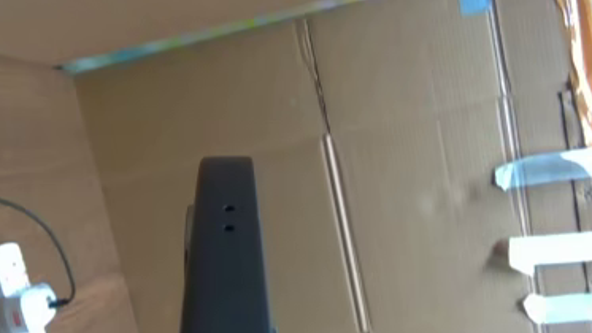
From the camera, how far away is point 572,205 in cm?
94.6

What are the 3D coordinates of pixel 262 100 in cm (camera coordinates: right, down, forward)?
(-6.3, -11.7, 93.5)

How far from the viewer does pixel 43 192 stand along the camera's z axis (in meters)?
0.74

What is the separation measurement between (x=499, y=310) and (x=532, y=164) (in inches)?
10.46

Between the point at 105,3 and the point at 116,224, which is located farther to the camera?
the point at 116,224

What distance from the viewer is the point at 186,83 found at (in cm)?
93.6

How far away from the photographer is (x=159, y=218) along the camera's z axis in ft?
3.14

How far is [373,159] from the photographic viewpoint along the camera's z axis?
3.087 ft

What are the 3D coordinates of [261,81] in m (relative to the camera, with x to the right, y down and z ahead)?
(-0.066, -0.150, 0.933)

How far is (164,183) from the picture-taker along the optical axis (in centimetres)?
95.1

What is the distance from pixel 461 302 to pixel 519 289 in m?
0.10

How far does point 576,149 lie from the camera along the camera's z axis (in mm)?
939

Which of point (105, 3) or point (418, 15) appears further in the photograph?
point (418, 15)

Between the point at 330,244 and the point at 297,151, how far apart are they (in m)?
0.18

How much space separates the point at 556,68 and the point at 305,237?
0.51 metres

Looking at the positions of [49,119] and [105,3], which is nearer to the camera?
[105,3]

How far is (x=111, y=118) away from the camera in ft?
3.10

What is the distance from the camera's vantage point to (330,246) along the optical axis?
3.129 feet

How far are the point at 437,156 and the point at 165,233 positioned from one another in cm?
51.3

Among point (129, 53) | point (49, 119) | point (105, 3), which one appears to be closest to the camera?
point (105, 3)

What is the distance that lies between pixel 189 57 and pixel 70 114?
9.39 inches

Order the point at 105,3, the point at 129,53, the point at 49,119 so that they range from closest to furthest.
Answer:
the point at 105,3 → the point at 49,119 → the point at 129,53

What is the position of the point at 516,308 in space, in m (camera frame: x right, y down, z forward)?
(0.391, 0.256, 0.962)
